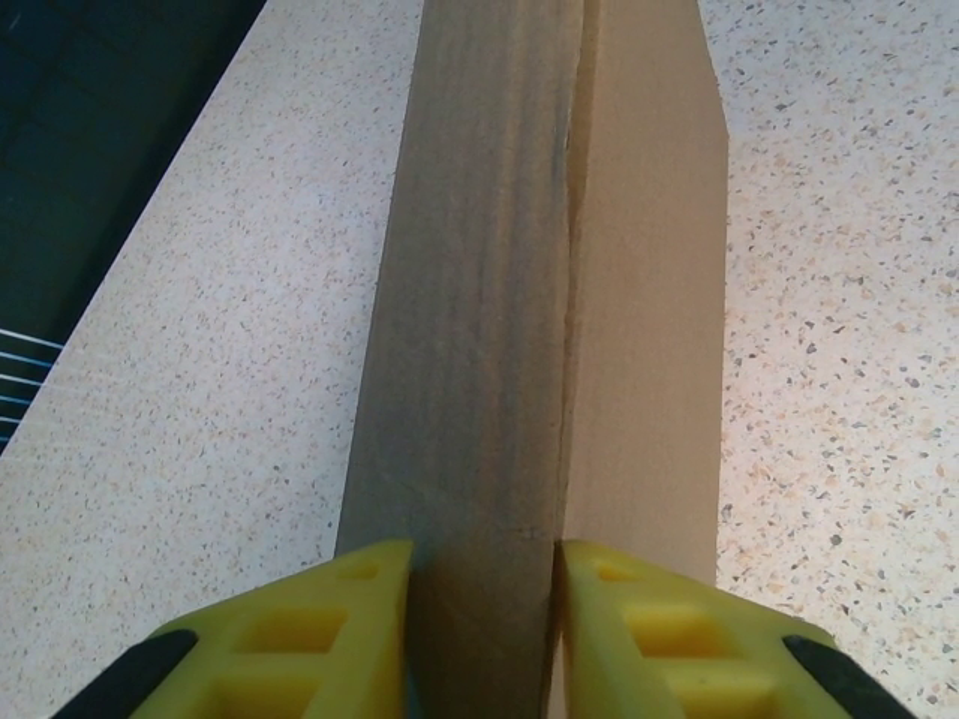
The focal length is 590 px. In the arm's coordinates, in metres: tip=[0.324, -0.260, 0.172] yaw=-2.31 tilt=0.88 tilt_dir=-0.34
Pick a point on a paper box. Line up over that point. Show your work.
Paper box: at (480, 300)
Going straight down, the gripper lands at: (487, 572)
Gap right in the picture ≈ 0.002 m
Gap up in the picture ≈ 0.044 m
Picture right, in the arm's axes = (cos(yaw), sin(yaw)) = (cos(-2.31), sin(-2.31)) = (-0.674, -0.739)
Picture up, in the arm's axes = (-sin(yaw), cos(yaw)) = (0.739, -0.674)
Move = gap right × picture right + gap up × picture up = 0.002 × (-0.674, -0.739) + 0.044 × (0.739, -0.674) = (0.031, -0.031) m
New position = tip + move = (0.324, -0.260) + (0.031, -0.031) = (0.355, -0.291) m
Distance to move = √(0.031² + (-0.031)²) = 0.044 m
Lined up before moving (within 0.02 m)? 0.044 ≥ 0.02, so no
